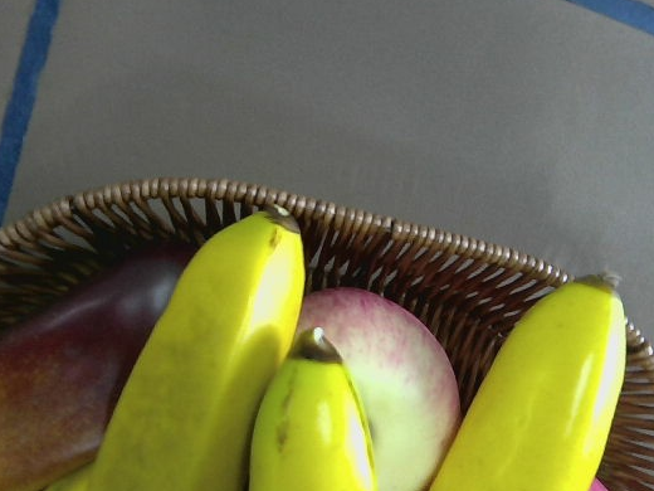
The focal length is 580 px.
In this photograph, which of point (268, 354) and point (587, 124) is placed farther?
point (587, 124)

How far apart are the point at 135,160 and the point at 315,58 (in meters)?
0.084

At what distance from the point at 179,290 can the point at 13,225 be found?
68mm

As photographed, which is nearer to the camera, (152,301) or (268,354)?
(268,354)

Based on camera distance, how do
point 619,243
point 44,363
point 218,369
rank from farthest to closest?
point 619,243 > point 44,363 > point 218,369

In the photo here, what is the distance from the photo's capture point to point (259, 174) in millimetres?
240

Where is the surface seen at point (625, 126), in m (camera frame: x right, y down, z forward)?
(0.127, -0.050, 0.248)

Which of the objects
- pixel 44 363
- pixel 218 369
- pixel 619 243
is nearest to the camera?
pixel 218 369

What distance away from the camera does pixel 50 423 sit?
183 millimetres

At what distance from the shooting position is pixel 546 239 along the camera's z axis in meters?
0.256

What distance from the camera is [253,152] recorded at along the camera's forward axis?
0.782 ft

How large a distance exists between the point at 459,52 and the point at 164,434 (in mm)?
181

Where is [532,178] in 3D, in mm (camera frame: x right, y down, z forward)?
(88, -29, 249)

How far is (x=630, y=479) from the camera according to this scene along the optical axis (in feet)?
0.814

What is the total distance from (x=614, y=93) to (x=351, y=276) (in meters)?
0.135

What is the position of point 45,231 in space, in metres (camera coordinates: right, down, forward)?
(-0.095, -0.005, 0.195)

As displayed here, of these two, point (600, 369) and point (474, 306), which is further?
point (474, 306)

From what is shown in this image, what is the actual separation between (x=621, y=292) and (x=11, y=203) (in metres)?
0.266

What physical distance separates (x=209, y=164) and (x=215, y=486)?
12.9cm

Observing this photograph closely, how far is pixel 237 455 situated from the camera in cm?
15.9

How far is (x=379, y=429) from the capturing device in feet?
0.596

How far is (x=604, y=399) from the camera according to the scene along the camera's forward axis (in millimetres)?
172

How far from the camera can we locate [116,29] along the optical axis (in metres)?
0.224
